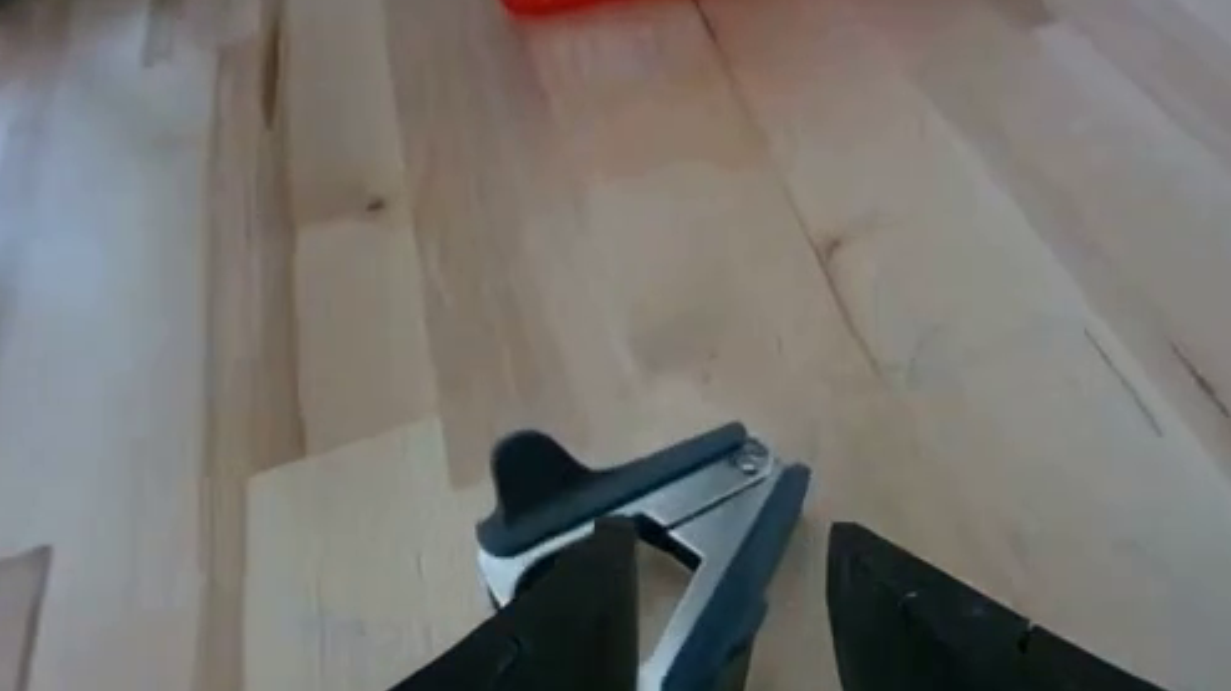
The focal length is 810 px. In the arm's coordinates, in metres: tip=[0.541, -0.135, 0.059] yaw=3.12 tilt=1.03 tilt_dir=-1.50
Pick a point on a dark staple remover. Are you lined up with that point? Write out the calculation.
Dark staple remover: at (630, 495)
Going straight down, the gripper lands at: (748, 621)
Gap right in the image ≈ -0.018 m
Gap up in the image ≈ 0.023 m
Image right, in the arm's axes = (cos(yaw), sin(yaw)) = (cos(3.12), sin(3.12)) = (-1.000, 0.022)
Image up, in the arm's axes = (-sin(yaw), cos(yaw)) = (-0.022, -1.000)
Move = gap right * image right + gap up * image up = -0.018 * (-1.000, 0.022) + 0.023 * (-0.022, -1.000) = (0.017, -0.023) m
New position = tip + move = (0.541, -0.135) + (0.017, -0.023) = (0.558, -0.158) m
Length of the move = sqrt(0.017^2 + (-0.023)^2) = 0.029 m
Lined up (within 0.02 m)? 0.029 >= 0.02, so no
